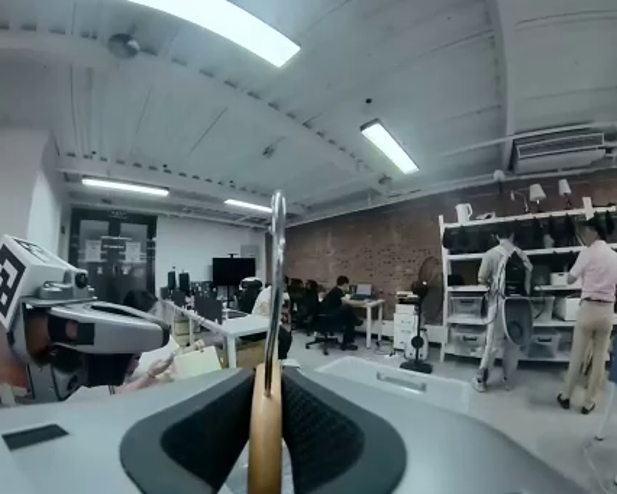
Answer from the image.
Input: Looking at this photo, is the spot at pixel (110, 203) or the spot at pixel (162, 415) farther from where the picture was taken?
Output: Looks like the spot at pixel (110, 203).
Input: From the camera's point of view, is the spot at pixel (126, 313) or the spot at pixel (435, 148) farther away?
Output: The spot at pixel (435, 148) sits farther back.
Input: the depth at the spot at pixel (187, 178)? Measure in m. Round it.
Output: Around 3.1 m.
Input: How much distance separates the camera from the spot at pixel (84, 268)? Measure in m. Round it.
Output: 2.9 m from the camera.
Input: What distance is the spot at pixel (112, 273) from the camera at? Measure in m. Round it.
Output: That's 3.4 m.
